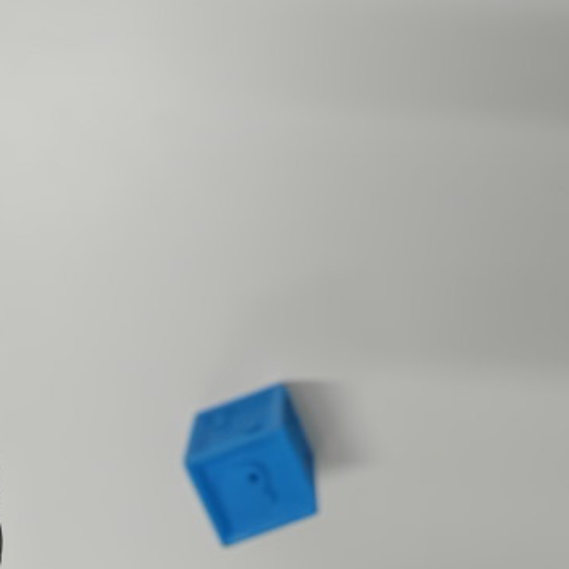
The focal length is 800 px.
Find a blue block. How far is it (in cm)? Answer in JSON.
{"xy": [249, 464], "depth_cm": 40.2}
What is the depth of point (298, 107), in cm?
40.2
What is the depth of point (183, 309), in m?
0.430
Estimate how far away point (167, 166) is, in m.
0.408
